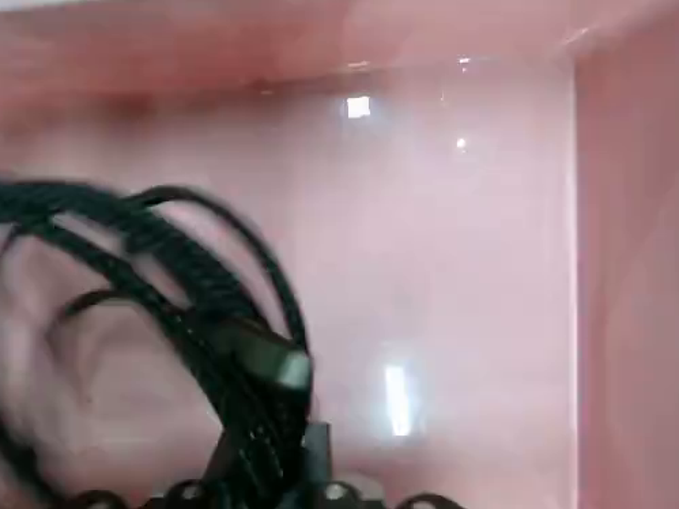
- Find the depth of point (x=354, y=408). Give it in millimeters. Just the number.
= 244
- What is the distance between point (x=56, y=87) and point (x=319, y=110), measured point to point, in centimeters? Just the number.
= 10.2
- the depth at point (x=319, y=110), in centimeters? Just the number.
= 22.3
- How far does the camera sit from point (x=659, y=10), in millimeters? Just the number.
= 176
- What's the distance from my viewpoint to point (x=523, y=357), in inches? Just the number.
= 9.5
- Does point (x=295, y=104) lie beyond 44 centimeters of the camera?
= no
